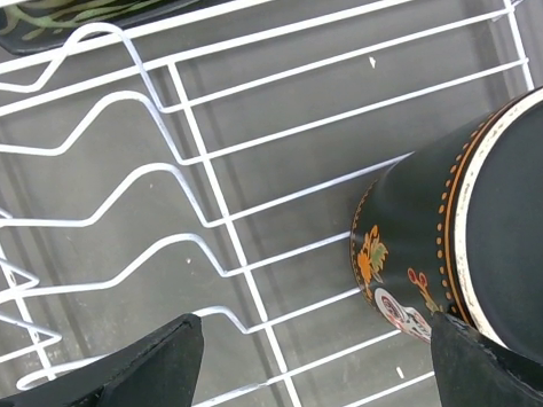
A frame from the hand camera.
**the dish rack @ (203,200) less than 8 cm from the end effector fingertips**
no

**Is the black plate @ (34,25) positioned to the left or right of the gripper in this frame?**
I'd say left.

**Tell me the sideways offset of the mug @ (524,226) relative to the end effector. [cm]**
Approximately 6.5 cm right.

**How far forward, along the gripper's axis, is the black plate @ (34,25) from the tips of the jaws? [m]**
0.138 m more.

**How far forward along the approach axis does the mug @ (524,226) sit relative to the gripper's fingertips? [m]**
0.018 m from the fingertips.

